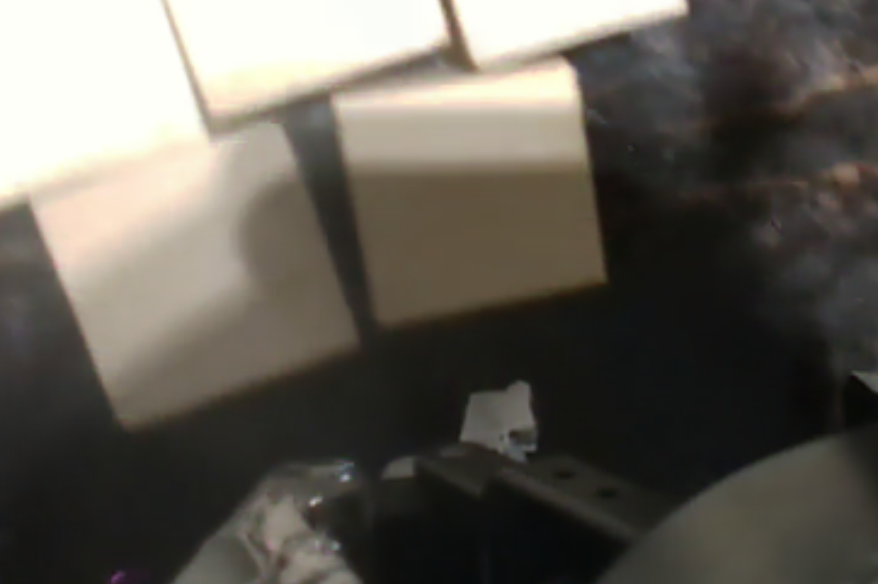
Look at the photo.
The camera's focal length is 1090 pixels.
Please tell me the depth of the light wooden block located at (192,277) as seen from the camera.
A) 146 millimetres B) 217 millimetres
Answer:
B)
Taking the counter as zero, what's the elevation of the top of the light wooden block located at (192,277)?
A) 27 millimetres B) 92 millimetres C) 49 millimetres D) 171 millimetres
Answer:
C)
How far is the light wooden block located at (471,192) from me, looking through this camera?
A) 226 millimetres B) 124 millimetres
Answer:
A)
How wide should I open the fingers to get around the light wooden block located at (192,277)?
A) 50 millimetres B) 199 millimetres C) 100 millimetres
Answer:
A)
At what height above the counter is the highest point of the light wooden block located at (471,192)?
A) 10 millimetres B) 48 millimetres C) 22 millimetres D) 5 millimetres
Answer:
B)
